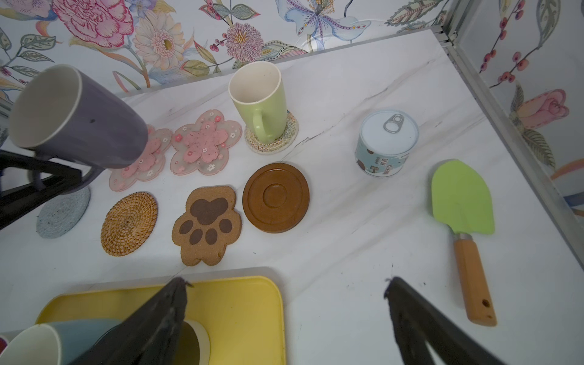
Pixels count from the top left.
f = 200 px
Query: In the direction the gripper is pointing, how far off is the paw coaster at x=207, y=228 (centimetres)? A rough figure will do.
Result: About 19 cm along the axis.
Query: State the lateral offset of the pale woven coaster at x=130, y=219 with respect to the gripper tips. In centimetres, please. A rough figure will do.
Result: Roughly 27 cm to the left.
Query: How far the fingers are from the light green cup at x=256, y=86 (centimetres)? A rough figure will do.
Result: The light green cup at x=256, y=86 is 31 cm away.
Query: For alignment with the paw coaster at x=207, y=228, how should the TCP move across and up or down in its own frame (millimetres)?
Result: The alignment correction needed for the paw coaster at x=207, y=228 in the gripper frame is 119 mm to the left and 135 mm down.
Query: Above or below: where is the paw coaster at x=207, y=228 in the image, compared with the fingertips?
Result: The paw coaster at x=207, y=228 appears above the fingertips in the image.
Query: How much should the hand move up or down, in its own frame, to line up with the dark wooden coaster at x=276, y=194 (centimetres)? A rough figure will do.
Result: The gripper should go 9 cm down.
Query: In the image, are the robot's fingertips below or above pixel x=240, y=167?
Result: In the image, the robot's fingertips are below pixel x=240, y=167.
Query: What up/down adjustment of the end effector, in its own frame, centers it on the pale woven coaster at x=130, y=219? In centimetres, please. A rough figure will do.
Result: Shift 15 cm down.
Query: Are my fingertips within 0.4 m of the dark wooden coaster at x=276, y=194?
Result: Yes.
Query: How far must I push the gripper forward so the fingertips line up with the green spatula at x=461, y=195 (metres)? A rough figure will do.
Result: The green spatula at x=461, y=195 is 0.17 m ahead.
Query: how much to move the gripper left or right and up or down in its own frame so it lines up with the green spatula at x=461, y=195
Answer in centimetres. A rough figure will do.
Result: Move the gripper 24 cm to the right and 6 cm down.
